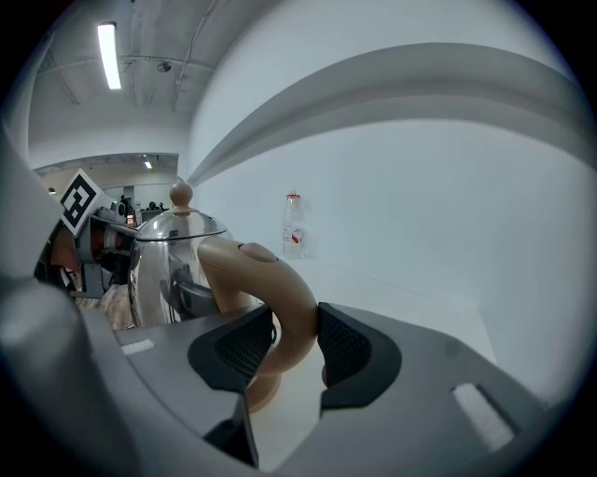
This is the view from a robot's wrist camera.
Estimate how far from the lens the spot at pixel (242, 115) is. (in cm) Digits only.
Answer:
61.2
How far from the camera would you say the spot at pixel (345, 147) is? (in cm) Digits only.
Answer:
45.7
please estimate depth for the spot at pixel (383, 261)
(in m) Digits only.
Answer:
0.436
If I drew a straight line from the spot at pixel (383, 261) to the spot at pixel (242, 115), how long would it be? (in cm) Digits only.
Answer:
98.3
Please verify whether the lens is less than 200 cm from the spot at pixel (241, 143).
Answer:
yes
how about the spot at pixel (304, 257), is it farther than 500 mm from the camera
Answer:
yes
